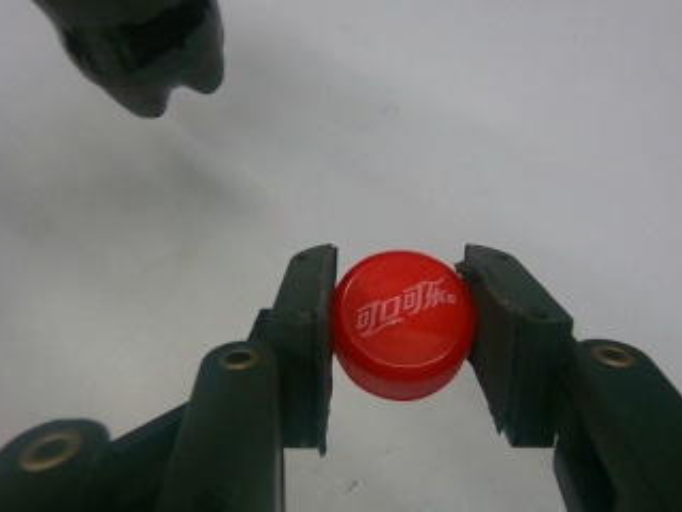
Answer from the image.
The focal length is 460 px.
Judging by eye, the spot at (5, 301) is 24 cm from the camera.
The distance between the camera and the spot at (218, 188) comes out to 25 cm.
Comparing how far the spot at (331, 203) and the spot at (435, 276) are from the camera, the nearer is the spot at (435, 276).
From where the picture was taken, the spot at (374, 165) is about 24 cm away.
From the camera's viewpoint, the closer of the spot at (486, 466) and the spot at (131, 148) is the spot at (486, 466).
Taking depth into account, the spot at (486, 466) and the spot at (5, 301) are 24 cm apart.
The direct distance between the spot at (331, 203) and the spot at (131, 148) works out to 13 cm.
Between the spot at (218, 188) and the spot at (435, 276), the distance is 19 cm.
